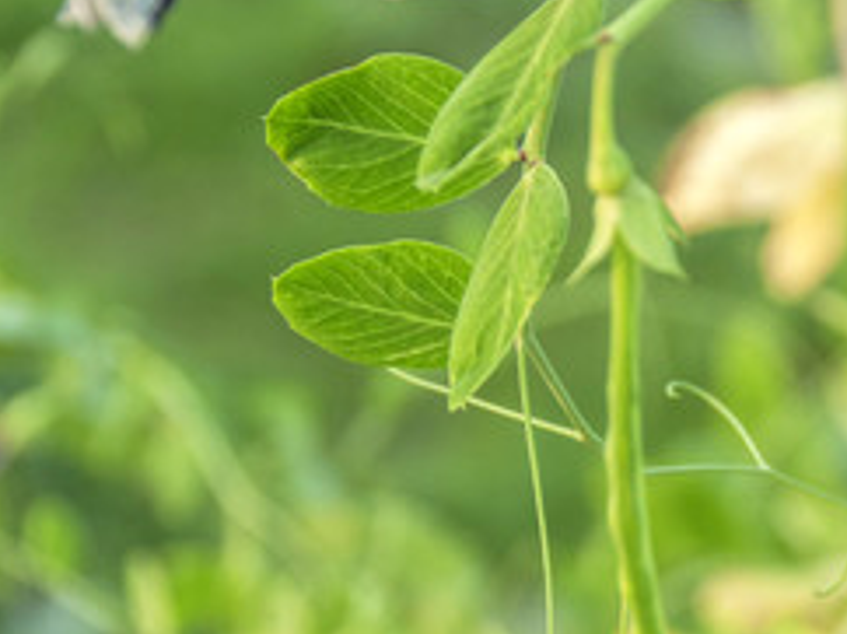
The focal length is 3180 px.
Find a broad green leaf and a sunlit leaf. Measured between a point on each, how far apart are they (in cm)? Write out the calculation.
Broad green leaf: pixel (509, 278), depth ≈ 36.2 cm
Sunlit leaf: pixel (372, 134), depth ≈ 37.6 cm
Offset in the image plane ≈ 2.5 cm
Depth offset = 37.6 - 36.2 = 1.4 cm
Distance = √(offset in the image plane² + depth offset²) = √(2.5² + 1.4²) = 2.9 cm
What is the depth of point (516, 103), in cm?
34.8
